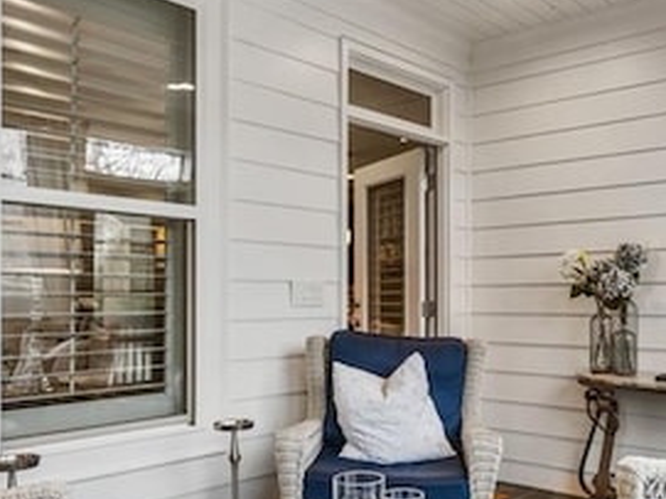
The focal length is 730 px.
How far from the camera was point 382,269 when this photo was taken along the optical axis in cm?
529

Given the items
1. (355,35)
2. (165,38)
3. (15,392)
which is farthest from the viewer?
(355,35)

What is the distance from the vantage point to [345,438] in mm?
3024

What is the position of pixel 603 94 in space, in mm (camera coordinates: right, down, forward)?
(1547, -872, 4118)

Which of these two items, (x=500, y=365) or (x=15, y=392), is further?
(x=500, y=365)

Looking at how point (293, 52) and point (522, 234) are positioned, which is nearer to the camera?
point (293, 52)

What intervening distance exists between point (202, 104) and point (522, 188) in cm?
210

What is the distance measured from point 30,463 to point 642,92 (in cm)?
349

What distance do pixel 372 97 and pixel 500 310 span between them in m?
1.54

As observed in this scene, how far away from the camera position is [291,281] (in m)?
3.59

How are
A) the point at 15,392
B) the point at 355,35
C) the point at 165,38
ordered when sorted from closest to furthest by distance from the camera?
the point at 15,392
the point at 165,38
the point at 355,35

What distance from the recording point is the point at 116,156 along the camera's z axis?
122 inches

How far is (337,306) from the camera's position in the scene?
3805 millimetres

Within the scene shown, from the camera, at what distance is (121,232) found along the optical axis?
10.1ft

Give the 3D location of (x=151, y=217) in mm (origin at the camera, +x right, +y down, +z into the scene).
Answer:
(-761, -125, 3156)

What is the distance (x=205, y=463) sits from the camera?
316cm

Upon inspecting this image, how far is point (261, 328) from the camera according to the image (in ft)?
11.3

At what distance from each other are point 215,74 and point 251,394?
1.45m

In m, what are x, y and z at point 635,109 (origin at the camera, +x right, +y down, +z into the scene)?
(1.68, -0.77, 3.98)

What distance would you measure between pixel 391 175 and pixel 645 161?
1718mm

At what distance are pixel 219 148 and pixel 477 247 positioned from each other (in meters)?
2.00

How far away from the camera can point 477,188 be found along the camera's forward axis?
15.4 feet

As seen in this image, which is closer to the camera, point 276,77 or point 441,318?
point 276,77
